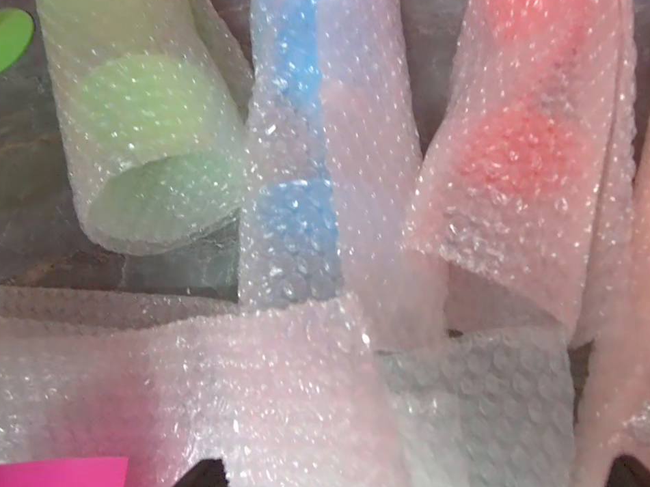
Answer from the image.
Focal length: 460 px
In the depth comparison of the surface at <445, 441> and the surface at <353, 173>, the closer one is the surface at <445, 441>.
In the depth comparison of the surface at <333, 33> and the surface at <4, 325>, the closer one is the surface at <333, 33>.
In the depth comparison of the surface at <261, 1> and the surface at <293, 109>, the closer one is the surface at <293, 109>.
